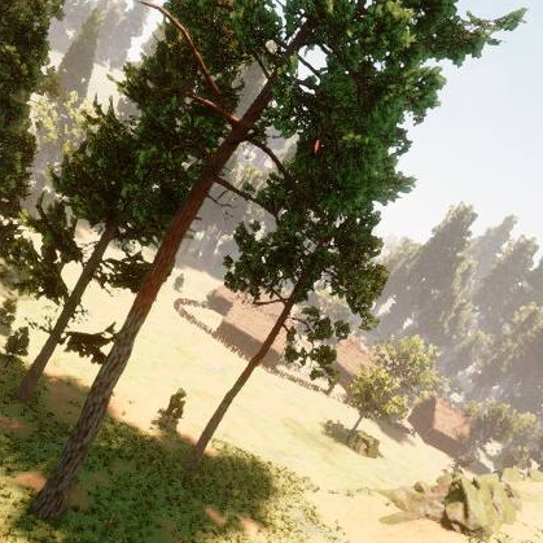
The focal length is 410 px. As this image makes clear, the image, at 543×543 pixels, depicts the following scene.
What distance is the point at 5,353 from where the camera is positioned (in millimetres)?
33676

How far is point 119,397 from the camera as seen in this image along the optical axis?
36239mm

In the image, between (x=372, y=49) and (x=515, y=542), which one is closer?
(x=372, y=49)

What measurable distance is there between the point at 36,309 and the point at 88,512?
31266mm

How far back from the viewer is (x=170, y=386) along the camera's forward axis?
43728 millimetres

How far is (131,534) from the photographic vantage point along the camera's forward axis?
20.6 meters

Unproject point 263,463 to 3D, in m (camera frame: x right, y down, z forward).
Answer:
(-0.71, 16.62, 35.35)

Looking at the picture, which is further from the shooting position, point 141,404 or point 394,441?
point 394,441

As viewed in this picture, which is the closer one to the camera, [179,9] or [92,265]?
[179,9]

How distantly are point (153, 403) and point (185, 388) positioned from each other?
7.42 metres

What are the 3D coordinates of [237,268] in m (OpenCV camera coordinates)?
(-2.19, -0.12, 26.59)

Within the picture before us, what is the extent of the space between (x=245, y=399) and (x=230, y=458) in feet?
59.8

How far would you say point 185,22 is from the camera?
66.3 ft

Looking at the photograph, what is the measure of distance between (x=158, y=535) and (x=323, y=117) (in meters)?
22.9

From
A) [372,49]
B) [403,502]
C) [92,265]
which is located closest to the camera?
[372,49]

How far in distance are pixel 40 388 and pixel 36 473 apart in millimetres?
11240

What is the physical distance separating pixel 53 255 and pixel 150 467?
53.1 feet

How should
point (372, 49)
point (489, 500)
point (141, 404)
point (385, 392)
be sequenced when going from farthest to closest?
point (385, 392) > point (141, 404) > point (489, 500) > point (372, 49)

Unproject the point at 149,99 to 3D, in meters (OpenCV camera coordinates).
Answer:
(-7.82, -10.98, 26.71)

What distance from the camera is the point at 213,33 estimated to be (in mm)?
21440

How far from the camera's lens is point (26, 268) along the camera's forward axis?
23.2 m

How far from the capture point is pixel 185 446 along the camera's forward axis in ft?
107

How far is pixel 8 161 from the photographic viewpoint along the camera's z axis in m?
23.6
